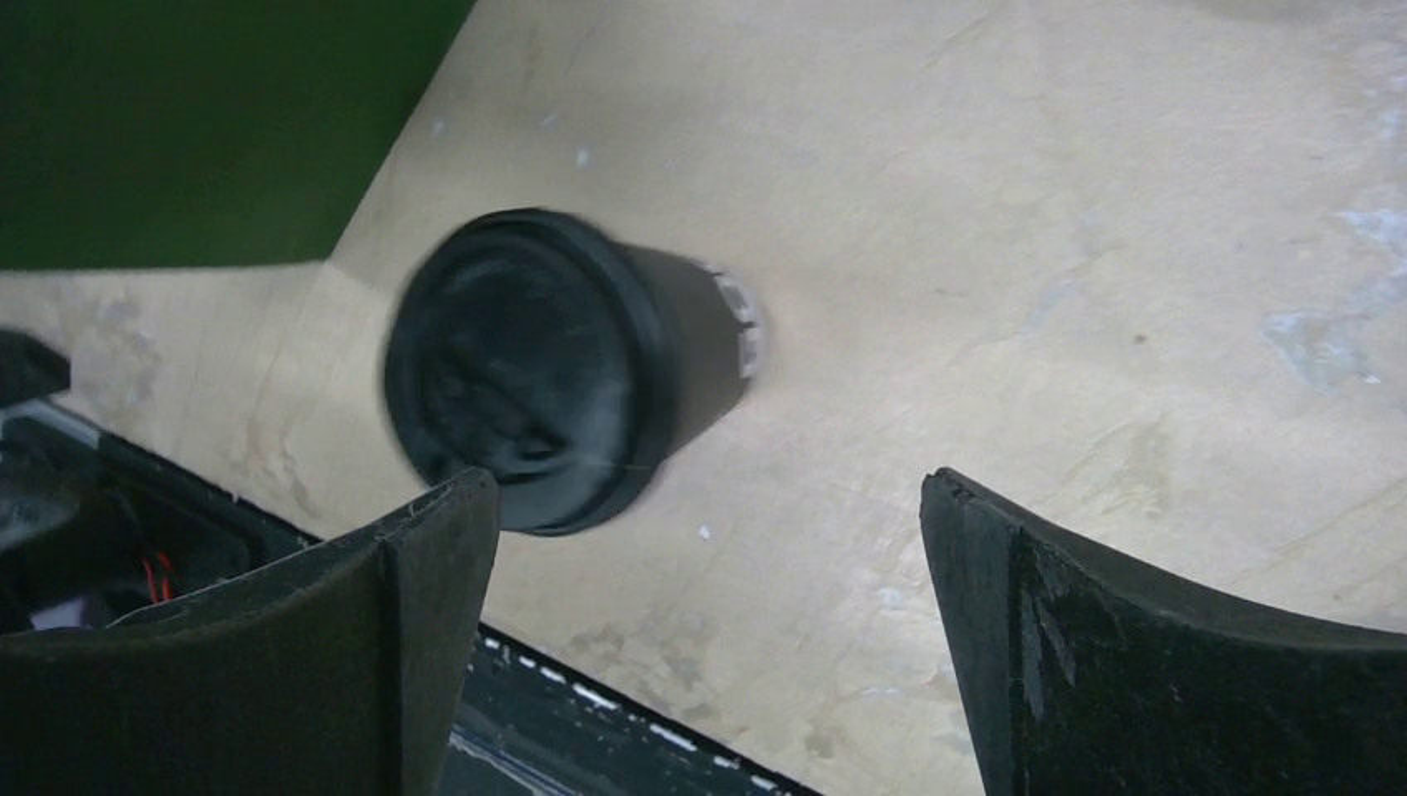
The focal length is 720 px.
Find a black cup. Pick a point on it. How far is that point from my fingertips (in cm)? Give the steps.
Where the fingertips would meet: pixel (709, 483), depth ≈ 15.0 cm
Black cup: pixel (573, 349), depth ≈ 18.2 cm
Forward = object depth − fingertip depth = 18.2 − 15.0 = 3.2 cm
Right of the fingertips ≈ -3.5 cm
Down from the fingertips ≈ -3.0 cm
Straight-line distance = √(forward² + right² + down²) = √(3.2² + (-3.5)² + (-3.0)²) = 5.6 cm
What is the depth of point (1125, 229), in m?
0.240
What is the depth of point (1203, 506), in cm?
25.0
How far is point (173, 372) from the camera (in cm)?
39.9
